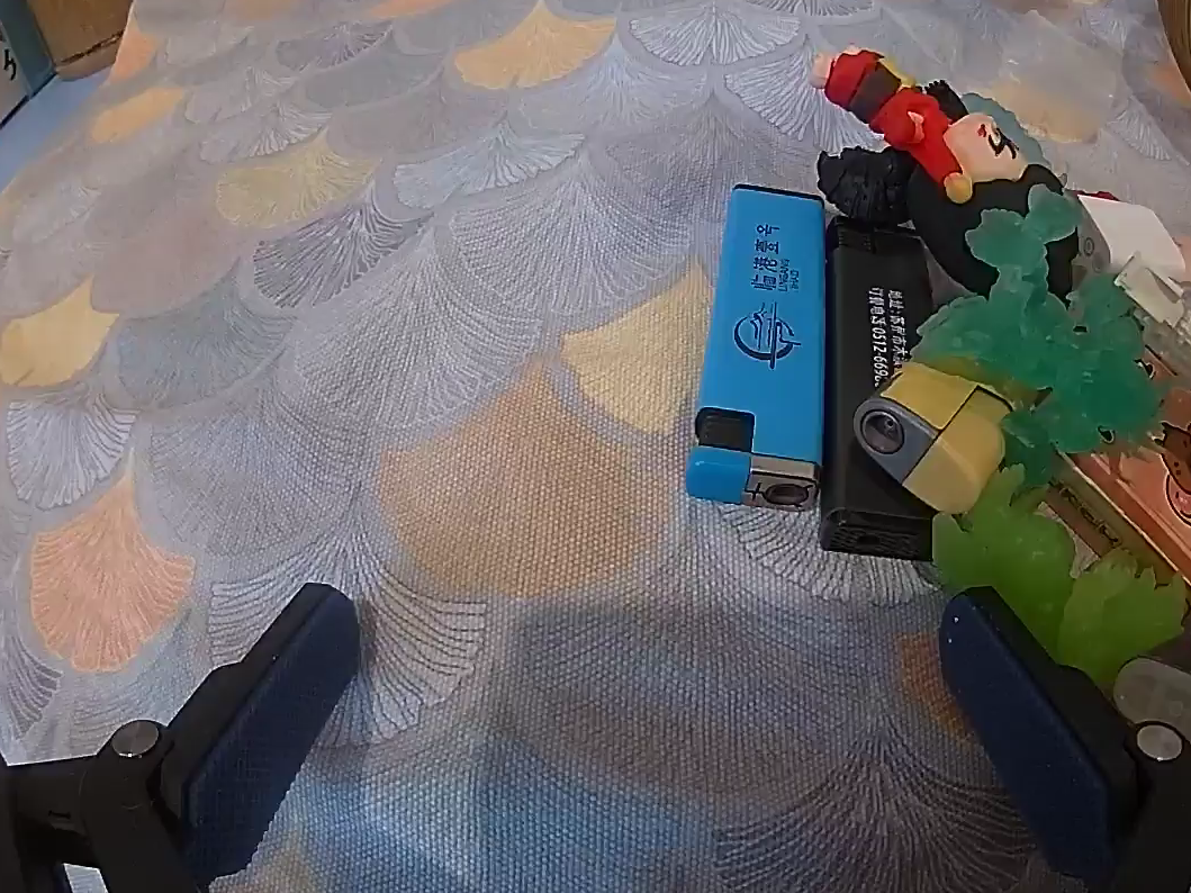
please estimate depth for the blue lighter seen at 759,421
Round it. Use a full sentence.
The blue lighter seen at 759,421 appears at a camera distance of 12 centimeters.

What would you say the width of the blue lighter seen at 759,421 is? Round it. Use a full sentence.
From the image, the width of the blue lighter seen at 759,421 is estimated at 2 centimeters.

